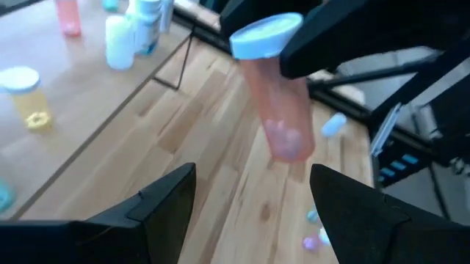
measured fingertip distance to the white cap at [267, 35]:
2.4 in
